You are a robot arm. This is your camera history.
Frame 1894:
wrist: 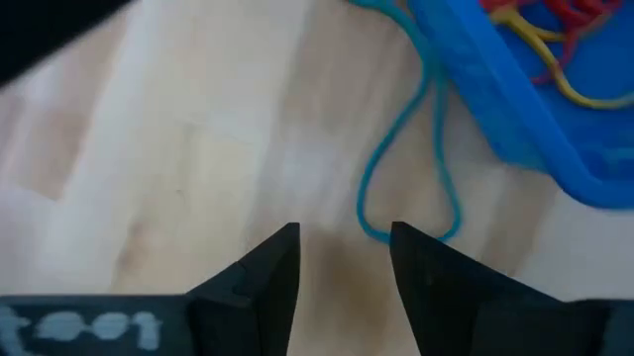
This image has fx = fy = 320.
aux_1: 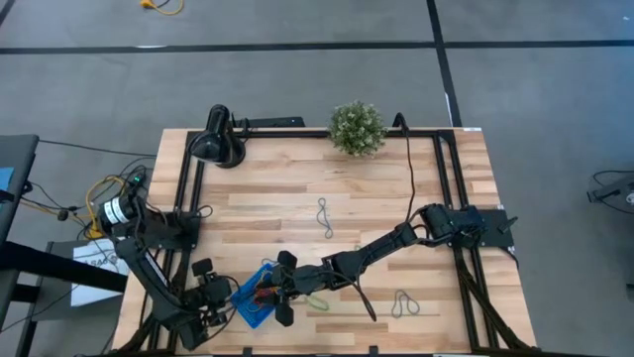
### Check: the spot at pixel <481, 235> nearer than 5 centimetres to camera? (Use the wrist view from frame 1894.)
no

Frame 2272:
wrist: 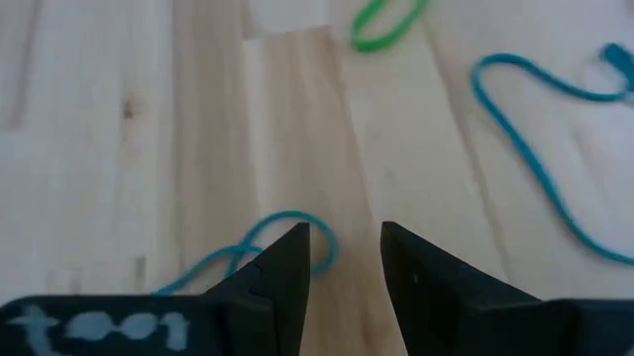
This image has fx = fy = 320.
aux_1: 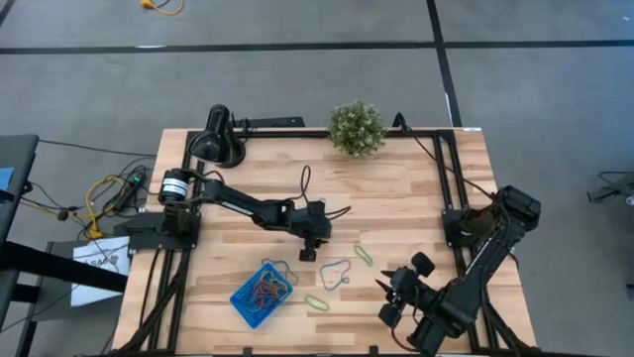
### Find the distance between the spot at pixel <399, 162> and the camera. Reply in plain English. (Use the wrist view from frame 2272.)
The range from the camera to the spot at pixel <399, 162> is 13.1 centimetres.

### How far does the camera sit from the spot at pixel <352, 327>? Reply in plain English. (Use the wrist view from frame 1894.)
Seen from the camera, the spot at pixel <352, 327> lies at a depth of 11.2 centimetres.

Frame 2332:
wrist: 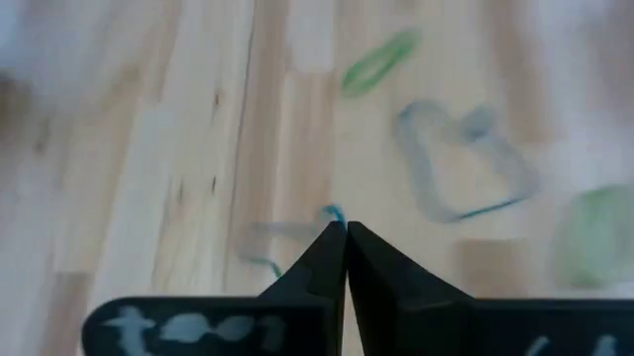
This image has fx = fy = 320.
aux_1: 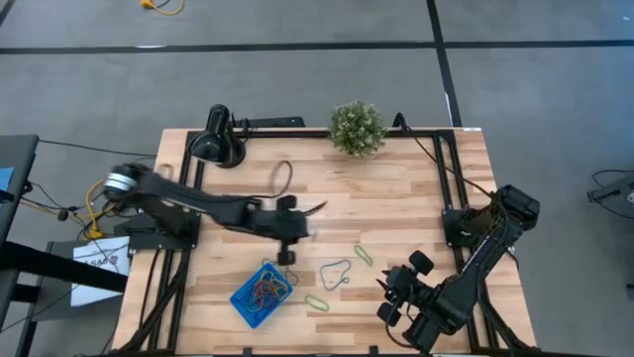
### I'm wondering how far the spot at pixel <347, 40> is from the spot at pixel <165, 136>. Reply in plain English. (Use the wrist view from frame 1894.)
The segment joining the spot at pixel <165, 136> and the spot at pixel <347, 40> has a length of 8.8 centimetres.

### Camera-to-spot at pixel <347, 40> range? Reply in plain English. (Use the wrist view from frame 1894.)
The range from the camera to the spot at pixel <347, 40> is 12.5 centimetres.

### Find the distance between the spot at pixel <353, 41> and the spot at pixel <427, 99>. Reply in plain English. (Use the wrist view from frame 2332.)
Measured point to point, the spot at pixel <353, 41> and the spot at pixel <427, 99> are 8.8 centimetres apart.

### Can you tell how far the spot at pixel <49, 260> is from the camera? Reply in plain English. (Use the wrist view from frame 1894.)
The camera's distance to the spot at pixel <49, 260> comes out to 14.7 centimetres.

